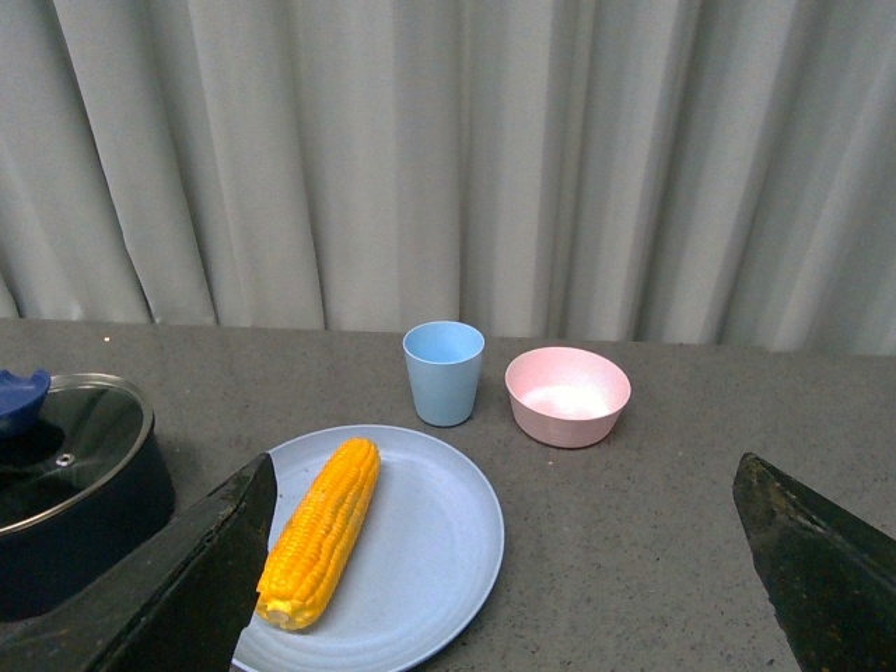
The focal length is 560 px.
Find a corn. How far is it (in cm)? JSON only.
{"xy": [319, 529], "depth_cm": 37.7}
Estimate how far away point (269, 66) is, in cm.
55.7
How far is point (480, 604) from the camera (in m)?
0.35
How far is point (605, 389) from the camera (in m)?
0.56
